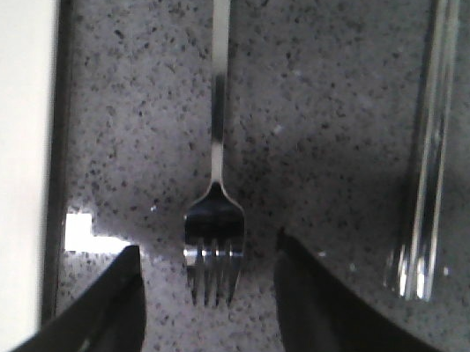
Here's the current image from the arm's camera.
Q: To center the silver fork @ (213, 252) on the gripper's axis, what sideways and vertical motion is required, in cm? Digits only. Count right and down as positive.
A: (0.1, 2.6)
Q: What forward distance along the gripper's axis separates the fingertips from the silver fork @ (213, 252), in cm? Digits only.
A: 5.0
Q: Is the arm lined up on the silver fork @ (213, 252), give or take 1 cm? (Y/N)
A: N
